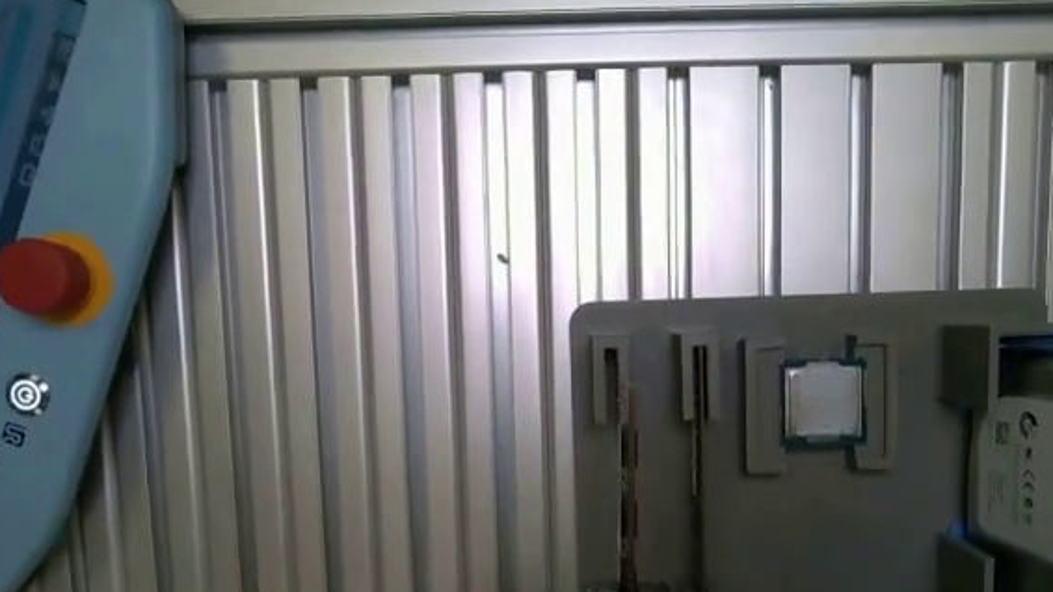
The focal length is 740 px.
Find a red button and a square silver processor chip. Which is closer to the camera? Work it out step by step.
Red button: pixel (39, 274), depth ≈ 27.1 cm
Square silver processor chip: pixel (825, 390), depth ≈ 30.5 cm
Comparison: 27.1 < 30.5
Closer: red button
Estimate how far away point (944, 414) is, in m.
0.316
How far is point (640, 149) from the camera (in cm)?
31.6
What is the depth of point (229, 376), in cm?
32.7
